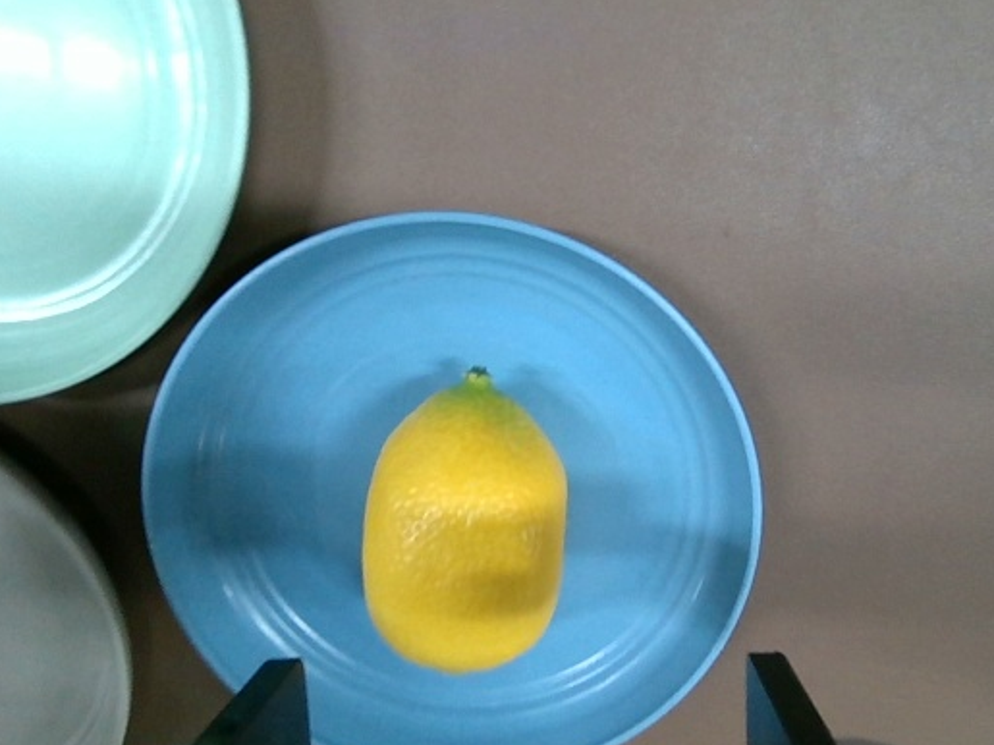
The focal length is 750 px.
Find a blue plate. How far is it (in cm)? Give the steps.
Position in the image: (288, 388)
Edge pixels: (203, 319), (704, 672)
Apparent span = sqrt((704 - 203)^2 + (672 - 319)^2) = 613 px
Physical span ≈ 19.3 cm
Depth = focal length * physical span / apparent span = 750 * 19.3 / 613 = 23.6 cm
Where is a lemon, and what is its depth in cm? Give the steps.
Position in the image: (468, 495)
Edge pixels: (454, 672), (474, 368)
Apparent span = sqrt((474 - 454)^2 + (672 - 368)^2) = 305 px
Physical span ≈ 8.7 cm
Depth = focal length * physical span / apparent span = 750 * 8.7 / 305 = 21.4 cm
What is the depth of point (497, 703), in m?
0.269
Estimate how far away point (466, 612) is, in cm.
20.1
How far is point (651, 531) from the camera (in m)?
0.255
